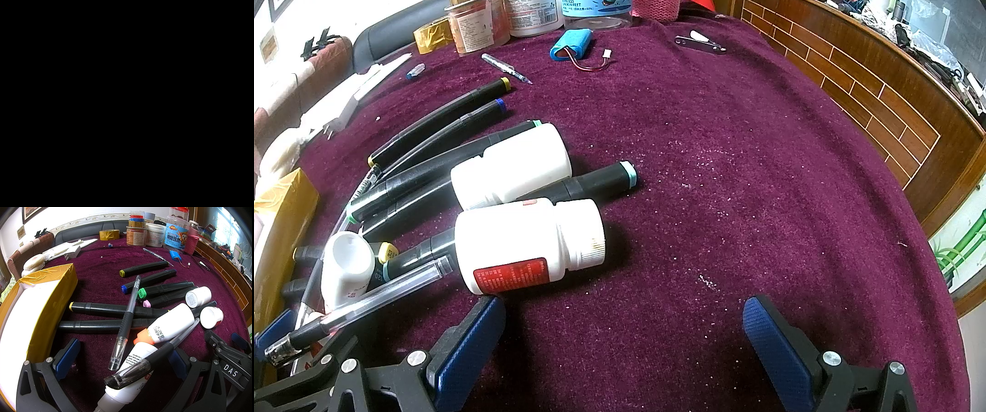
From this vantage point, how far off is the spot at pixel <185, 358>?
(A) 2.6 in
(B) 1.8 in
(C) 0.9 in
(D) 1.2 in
(A)
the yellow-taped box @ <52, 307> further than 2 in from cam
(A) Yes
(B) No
(A)
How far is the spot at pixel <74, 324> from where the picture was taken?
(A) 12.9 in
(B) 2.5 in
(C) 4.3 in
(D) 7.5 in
(C)
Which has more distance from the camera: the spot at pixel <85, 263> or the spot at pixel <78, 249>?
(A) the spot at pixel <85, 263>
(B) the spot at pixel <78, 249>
(B)
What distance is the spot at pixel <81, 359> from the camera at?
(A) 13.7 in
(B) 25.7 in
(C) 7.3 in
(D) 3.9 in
(D)
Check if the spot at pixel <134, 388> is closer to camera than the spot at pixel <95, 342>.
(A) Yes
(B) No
(A)
